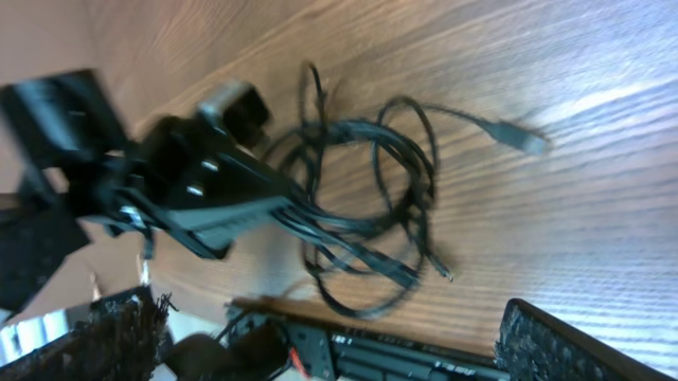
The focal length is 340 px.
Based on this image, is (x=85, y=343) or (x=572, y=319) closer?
(x=85, y=343)

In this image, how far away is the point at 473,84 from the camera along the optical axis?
27.5cm

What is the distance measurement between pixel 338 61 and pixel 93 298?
0.808 meters

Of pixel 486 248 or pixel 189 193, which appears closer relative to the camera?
pixel 189 193

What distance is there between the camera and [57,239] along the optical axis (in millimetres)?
234

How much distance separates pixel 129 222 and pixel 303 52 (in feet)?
0.828

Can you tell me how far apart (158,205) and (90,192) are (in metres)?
0.081

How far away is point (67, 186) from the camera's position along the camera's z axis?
253 millimetres

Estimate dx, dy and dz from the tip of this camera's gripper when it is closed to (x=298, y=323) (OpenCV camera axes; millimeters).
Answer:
(-48, 138, 345)

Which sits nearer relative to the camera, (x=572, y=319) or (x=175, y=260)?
(x=572, y=319)

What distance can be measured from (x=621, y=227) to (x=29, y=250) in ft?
1.284

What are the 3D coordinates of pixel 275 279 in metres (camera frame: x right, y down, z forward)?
(-0.087, 0.132, 0.498)

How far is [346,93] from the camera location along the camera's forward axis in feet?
1.176

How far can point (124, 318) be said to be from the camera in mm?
77

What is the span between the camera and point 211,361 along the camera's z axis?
36.6 centimetres

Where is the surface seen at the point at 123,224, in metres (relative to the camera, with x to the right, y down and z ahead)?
(-0.166, 0.028, 0.267)

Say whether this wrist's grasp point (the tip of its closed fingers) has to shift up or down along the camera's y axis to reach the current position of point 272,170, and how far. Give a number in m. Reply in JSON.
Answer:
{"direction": "up", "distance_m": 0.047}

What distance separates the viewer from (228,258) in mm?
580

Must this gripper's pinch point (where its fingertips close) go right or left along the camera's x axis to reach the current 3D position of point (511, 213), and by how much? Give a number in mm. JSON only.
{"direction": "right", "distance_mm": 139}

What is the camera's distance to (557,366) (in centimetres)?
7.4

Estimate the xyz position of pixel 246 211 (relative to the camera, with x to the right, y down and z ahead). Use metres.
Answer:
(-0.056, 0.014, 0.215)

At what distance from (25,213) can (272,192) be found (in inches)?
6.43

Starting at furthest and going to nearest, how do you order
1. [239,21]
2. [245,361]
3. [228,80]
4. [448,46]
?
[228,80] > [239,21] > [245,361] > [448,46]

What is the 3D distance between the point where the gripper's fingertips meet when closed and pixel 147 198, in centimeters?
17.4

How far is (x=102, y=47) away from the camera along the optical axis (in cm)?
81.4

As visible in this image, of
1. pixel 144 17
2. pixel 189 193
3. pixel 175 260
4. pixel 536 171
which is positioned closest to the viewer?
pixel 189 193
